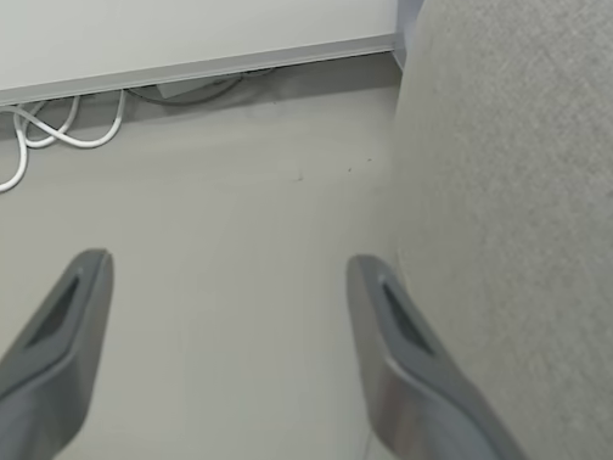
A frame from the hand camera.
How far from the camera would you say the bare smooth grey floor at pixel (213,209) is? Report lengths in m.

0.600 m.

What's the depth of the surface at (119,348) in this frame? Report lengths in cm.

49.0 cm.

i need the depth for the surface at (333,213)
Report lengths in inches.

23.4 in.

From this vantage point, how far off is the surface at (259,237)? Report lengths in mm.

573 mm.

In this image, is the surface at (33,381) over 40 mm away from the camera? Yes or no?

Yes.

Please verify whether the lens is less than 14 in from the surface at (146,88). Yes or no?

No.

